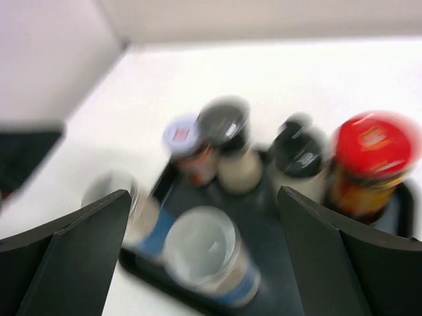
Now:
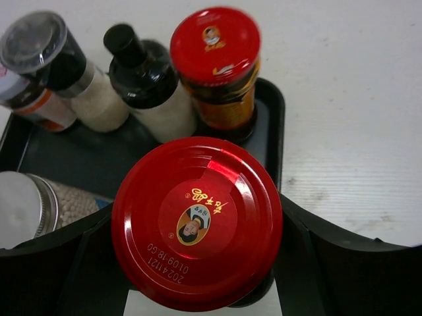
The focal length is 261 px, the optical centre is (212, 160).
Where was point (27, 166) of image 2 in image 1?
[167, 203]
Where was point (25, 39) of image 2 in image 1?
[218, 116]
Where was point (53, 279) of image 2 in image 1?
on the gripper
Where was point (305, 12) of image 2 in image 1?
out of view
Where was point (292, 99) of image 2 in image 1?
[420, 199]
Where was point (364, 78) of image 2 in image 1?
out of view
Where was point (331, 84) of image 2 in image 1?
out of view
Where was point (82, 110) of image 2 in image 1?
[227, 170]
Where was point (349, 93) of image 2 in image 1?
out of view
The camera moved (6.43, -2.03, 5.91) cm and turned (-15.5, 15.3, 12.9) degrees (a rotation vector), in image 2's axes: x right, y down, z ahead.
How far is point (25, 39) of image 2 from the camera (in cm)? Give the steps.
Match in image 1: (218, 116)
Lens distortion: small
With the camera's turn undone = (218, 116) rotated by (15.5, -15.3, -12.9) degrees = (124, 43)
Parallax in x = 124 - 25 = 99 px
Pixels from centre = 124 - 212 = -88 px
Depth = (focal length * move right - pixels from centre * move ahead) / parallax = (261 * 6.43 - (-88) * 5.91) / 99 = (1678.23 - (-520.08)) / 99 = 2198.31 / 99 = 22.2 cm
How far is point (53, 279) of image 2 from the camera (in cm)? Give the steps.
Match in image 1: it moves with the camera, so can't triangulate
Depth by eye: about 6.4 cm
